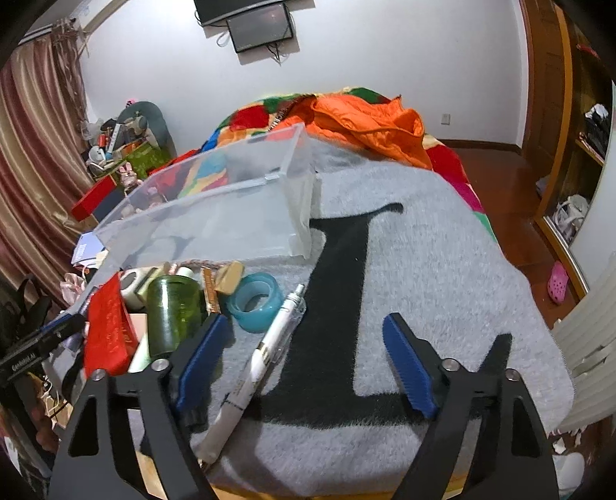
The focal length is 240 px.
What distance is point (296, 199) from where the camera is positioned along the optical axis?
0.173 m

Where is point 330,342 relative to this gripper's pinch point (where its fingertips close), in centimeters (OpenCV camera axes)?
(1.5, 1.6, 0.8)

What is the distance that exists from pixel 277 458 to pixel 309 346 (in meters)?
0.071

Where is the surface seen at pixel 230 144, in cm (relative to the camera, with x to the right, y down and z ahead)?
(-9.7, -14.9, 28.4)

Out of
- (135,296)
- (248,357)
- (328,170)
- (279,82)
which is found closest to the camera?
(248,357)

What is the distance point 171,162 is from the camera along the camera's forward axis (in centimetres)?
112.5

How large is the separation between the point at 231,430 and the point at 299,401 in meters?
0.041

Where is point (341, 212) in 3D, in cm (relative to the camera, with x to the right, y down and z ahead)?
(3.8, -4.2, 22.7)

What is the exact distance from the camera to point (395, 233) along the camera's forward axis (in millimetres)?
189

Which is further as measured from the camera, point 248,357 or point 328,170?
point 328,170

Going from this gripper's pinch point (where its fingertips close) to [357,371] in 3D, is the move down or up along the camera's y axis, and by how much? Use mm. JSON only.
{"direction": "down", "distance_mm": 29}

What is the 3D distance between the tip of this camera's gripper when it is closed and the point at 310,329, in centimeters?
2.0

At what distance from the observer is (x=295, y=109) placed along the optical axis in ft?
1.682

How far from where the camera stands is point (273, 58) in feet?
3.913

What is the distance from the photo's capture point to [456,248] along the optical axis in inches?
6.58

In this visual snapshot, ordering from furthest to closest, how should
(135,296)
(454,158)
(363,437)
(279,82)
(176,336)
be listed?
(279,82)
(454,158)
(135,296)
(176,336)
(363,437)

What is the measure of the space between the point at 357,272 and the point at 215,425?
0.138m

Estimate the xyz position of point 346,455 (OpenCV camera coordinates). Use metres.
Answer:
(0.020, 0.094, 0.081)

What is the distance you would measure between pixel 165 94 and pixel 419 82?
6.307ft

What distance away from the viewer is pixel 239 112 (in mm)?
774

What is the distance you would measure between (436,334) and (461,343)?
1.7 cm

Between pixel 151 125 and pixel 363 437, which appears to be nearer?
pixel 363 437

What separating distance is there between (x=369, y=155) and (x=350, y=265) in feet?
1.052

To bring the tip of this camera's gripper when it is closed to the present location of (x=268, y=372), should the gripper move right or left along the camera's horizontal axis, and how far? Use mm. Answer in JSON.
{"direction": "left", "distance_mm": 21}

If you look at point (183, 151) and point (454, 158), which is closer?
point (454, 158)

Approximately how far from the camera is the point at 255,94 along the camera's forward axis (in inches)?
55.07

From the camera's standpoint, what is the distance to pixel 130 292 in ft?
0.587
